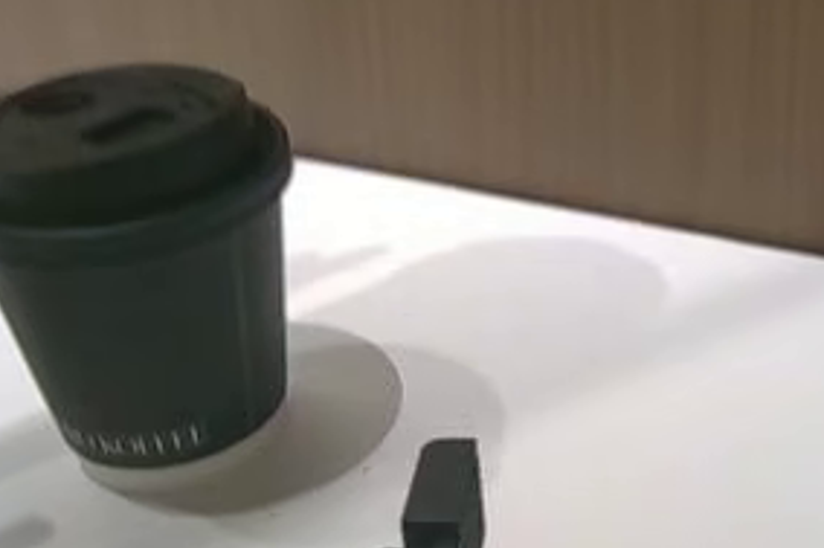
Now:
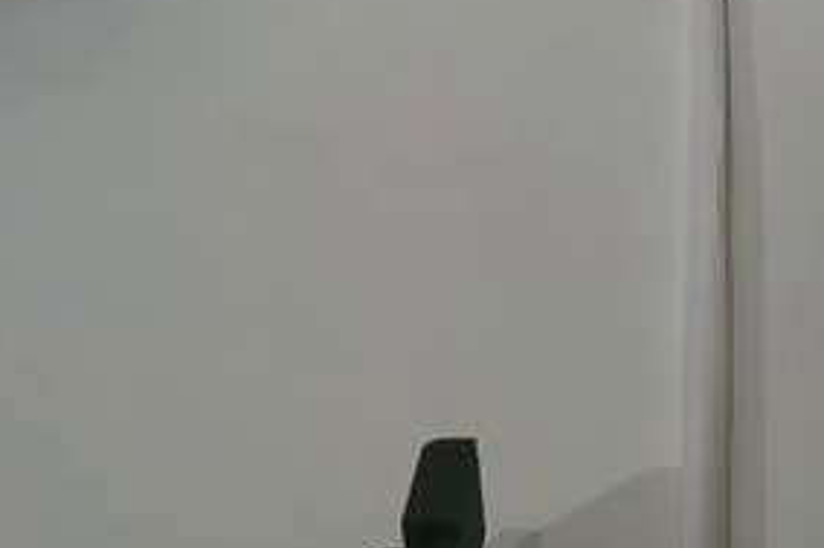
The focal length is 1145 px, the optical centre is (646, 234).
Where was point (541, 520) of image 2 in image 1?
out of view
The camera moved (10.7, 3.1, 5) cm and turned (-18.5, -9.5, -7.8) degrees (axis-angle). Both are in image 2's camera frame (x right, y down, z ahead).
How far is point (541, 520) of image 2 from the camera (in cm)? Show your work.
Same point in image 1: out of view, so can't triangulate
Estimated depth ~ 19.9 cm
